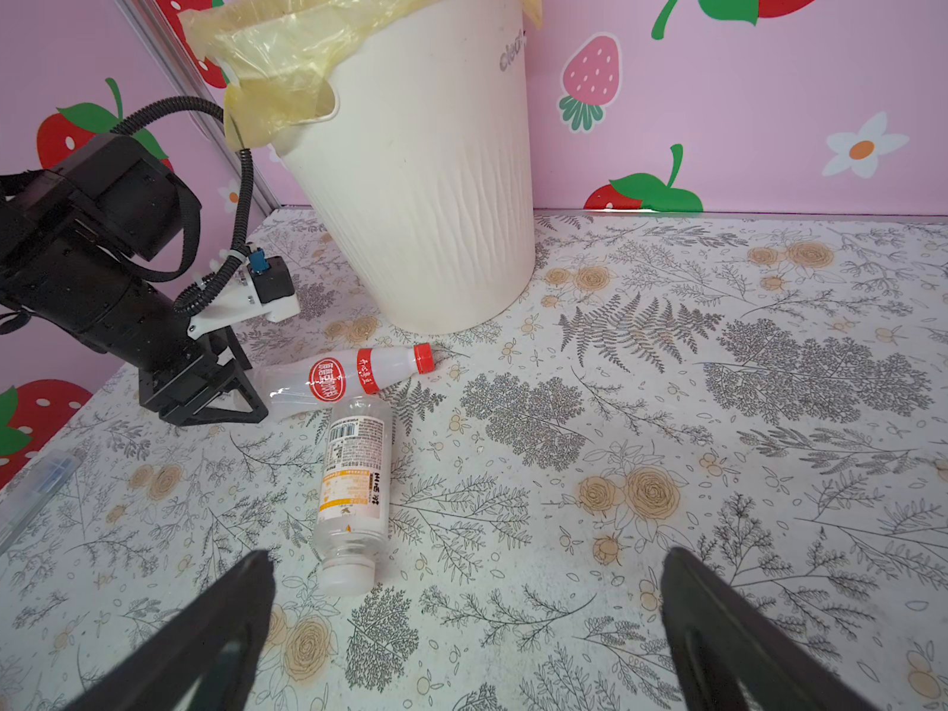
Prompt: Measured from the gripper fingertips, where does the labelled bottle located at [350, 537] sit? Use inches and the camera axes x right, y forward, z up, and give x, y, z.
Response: (-3.3, 7.8, -3.2)

